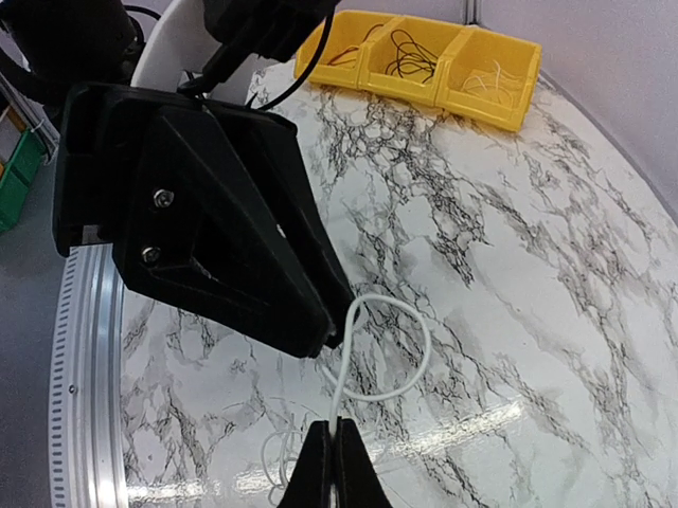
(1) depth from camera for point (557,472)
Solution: About 22.8 cm.
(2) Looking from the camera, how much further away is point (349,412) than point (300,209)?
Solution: About 18.4 cm.
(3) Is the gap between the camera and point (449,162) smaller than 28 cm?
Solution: Nope.
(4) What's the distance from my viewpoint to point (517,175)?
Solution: About 40.3 cm.
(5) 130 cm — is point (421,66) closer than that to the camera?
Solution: Yep.
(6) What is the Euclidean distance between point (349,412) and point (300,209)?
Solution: About 23.9 cm.
